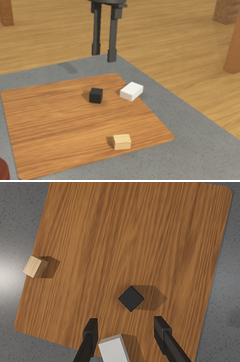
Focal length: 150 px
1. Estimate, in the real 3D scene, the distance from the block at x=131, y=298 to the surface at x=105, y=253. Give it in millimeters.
About 89 mm
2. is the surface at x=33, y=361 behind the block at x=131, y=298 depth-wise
Yes
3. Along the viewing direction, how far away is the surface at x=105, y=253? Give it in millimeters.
About 258 mm
